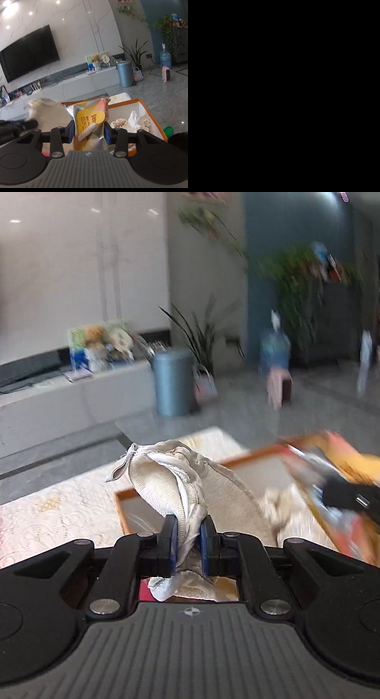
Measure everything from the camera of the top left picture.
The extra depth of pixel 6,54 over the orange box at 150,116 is 114 centimeters.
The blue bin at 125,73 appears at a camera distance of 161 centimeters.
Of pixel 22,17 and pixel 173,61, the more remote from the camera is pixel 173,61.
